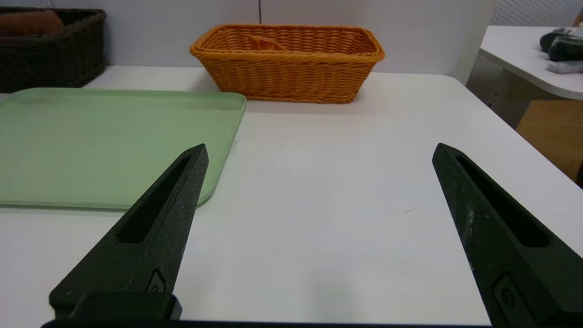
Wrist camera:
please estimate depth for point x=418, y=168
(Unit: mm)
I'd estimate 344 millimetres.

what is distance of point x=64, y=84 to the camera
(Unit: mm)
About 496 millimetres from the camera.

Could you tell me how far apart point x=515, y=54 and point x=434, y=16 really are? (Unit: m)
Somewhere around 0.351 metres.

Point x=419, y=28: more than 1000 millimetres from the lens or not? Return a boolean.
False

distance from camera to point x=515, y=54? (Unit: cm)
Estimated at 73.5 centimetres.

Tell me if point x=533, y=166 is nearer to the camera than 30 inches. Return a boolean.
True

